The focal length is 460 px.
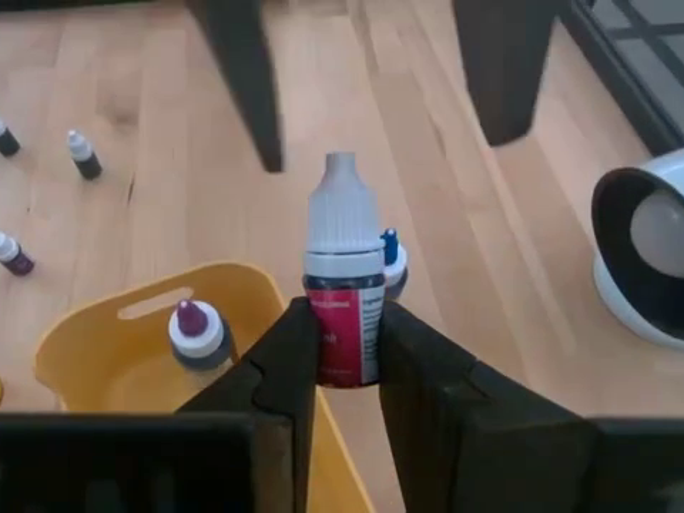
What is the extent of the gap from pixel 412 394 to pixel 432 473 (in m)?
0.013

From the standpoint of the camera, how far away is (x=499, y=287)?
1.238 ft

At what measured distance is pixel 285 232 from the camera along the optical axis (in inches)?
15.20

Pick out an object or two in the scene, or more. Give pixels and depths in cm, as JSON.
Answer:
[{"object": "red food coloring bottle", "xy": [339, 271], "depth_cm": 9.7}]

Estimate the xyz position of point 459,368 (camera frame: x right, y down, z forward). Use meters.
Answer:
(0.019, 0.018, 0.077)

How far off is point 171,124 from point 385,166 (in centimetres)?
21.0

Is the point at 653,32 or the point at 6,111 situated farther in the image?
the point at 653,32

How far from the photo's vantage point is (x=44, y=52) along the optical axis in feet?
1.569

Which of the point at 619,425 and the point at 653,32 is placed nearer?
the point at 619,425

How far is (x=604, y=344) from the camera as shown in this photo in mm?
360

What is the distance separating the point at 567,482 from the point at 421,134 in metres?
0.436

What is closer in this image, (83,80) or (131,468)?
(131,468)

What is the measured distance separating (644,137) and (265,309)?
0.402m

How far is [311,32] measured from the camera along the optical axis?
52.5 cm

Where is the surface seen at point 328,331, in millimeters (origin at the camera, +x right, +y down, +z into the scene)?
(-3, 16, 97)

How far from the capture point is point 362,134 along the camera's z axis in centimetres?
44.9

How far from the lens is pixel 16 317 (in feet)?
1.074

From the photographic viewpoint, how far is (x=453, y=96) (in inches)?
19.12
